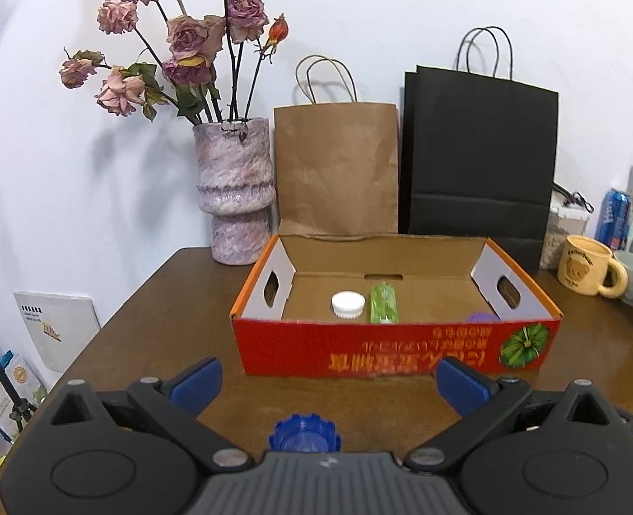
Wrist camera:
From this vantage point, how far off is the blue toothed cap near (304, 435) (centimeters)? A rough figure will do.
23 centimetres
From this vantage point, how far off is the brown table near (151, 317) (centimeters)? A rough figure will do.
42 centimetres
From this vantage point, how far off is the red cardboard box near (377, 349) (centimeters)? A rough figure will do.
29 centimetres
